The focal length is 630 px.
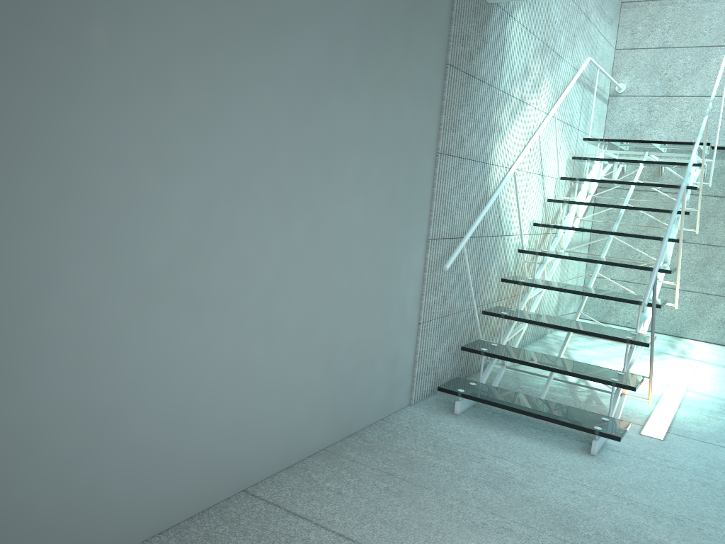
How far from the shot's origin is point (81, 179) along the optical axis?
1.43m

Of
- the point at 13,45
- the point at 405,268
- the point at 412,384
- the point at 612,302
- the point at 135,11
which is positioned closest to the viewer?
the point at 13,45

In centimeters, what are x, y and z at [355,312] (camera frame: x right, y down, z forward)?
(-3, 25, 250)

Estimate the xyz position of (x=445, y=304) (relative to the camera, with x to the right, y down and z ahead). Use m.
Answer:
(0.42, 0.28, 3.20)

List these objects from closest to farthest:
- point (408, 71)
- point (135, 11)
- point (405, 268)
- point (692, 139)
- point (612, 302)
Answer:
point (135, 11) < point (408, 71) < point (405, 268) < point (692, 139) < point (612, 302)

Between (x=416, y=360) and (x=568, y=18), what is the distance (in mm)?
2733

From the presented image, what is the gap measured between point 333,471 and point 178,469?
2.10 ft

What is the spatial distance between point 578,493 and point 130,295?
1714 millimetres

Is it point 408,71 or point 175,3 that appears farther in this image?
point 408,71

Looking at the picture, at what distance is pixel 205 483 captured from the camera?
6.28 feet

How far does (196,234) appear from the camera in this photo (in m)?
1.75

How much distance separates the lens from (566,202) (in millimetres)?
4027

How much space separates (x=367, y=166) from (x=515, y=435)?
1361 millimetres

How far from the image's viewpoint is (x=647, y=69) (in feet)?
17.7

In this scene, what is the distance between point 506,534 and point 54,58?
1807mm

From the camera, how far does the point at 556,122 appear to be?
405cm

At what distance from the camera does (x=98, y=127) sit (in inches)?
57.1

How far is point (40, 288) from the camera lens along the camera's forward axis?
138cm

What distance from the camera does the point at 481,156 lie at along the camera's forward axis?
10.9 ft

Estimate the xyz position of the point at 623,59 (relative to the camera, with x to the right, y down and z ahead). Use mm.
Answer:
(2288, -1669, 5502)

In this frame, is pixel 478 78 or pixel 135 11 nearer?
pixel 135 11

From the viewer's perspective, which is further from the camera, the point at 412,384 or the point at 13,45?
the point at 412,384

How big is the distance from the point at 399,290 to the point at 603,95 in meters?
3.57
